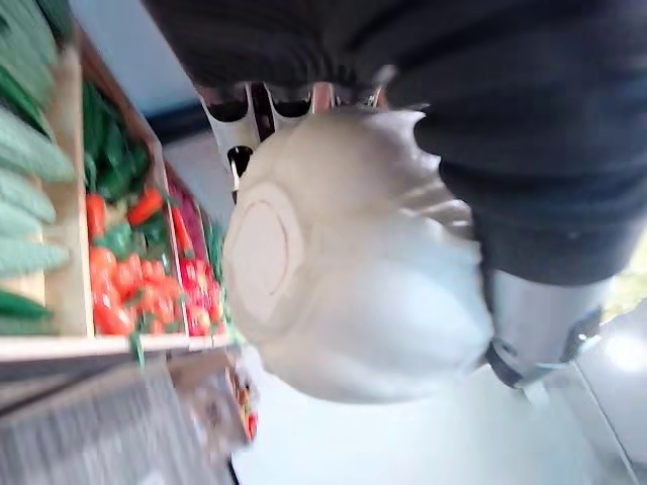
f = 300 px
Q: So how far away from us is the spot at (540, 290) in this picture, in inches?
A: 3.0 in.
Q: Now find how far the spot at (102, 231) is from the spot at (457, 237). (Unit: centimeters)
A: 59.1 cm.
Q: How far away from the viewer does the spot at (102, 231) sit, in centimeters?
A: 50.3 cm.
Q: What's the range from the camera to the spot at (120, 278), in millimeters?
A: 525 mm.
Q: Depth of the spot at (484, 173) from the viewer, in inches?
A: 2.5 in.
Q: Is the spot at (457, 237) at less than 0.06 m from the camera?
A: No.
